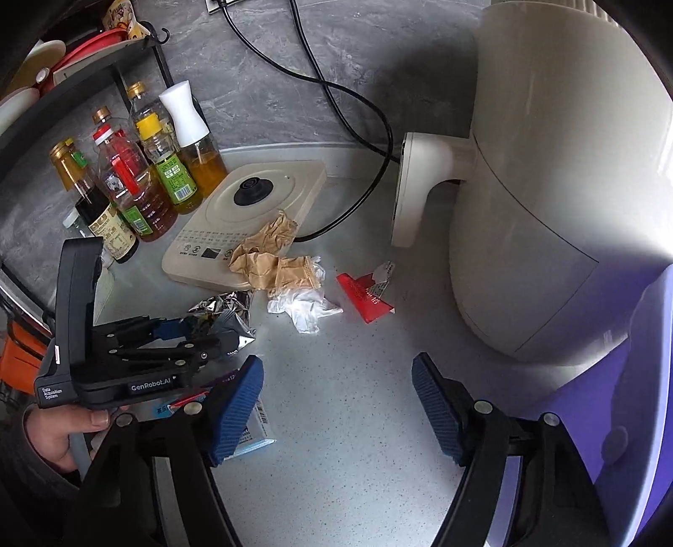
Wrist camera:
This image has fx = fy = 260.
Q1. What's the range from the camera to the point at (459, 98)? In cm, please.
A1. about 21.3 cm

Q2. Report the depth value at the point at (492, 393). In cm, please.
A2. about 17.1 cm

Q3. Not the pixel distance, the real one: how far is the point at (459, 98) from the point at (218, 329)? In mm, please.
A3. about 349 mm

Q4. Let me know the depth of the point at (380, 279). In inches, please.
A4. about 9.3 in

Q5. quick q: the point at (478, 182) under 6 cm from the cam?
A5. nope

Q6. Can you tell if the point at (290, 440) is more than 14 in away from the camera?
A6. nope

